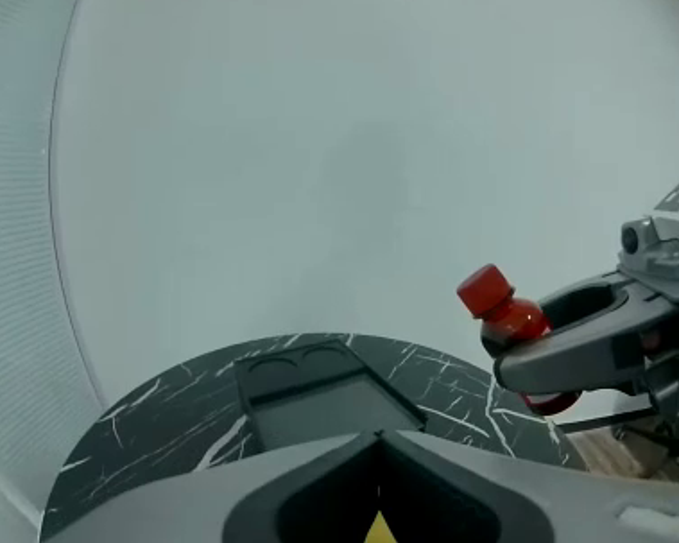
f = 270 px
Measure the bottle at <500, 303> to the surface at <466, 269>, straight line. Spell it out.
Seventy-eight centimetres.
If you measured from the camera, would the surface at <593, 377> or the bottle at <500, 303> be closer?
The surface at <593, 377>.
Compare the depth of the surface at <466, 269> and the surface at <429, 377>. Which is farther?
The surface at <466, 269>.
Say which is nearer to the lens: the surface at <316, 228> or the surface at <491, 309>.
The surface at <491, 309>.
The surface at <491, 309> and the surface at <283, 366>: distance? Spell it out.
Thirty-seven centimetres.
